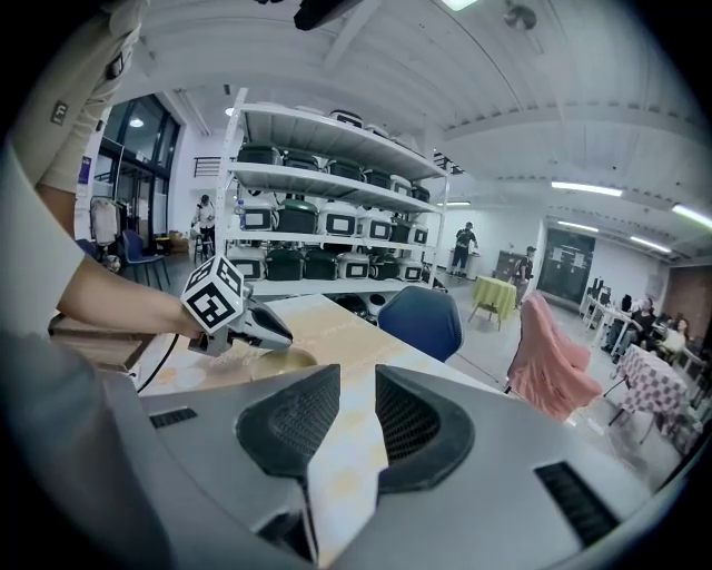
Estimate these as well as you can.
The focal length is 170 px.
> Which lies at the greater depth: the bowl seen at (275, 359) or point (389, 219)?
Point (389, 219)
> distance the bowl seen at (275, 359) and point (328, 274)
1.18 m
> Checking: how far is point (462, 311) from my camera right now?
2.65 m
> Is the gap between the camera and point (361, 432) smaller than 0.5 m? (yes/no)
Yes
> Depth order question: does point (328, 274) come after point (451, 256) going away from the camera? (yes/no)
No
